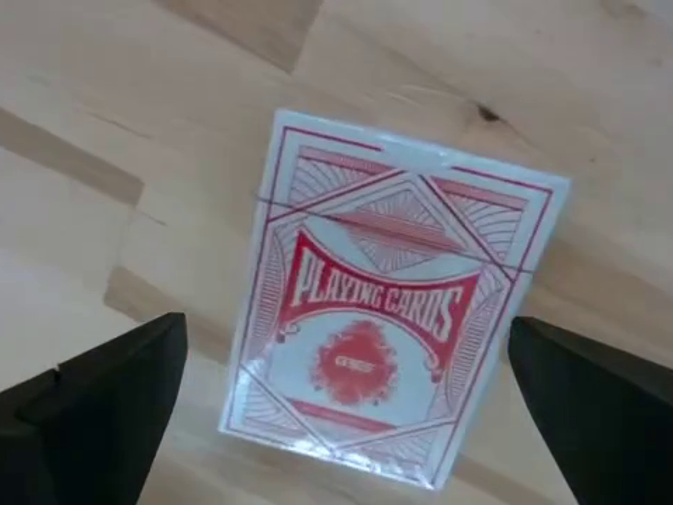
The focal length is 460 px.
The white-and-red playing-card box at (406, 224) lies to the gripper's right.
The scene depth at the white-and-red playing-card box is 104 mm.
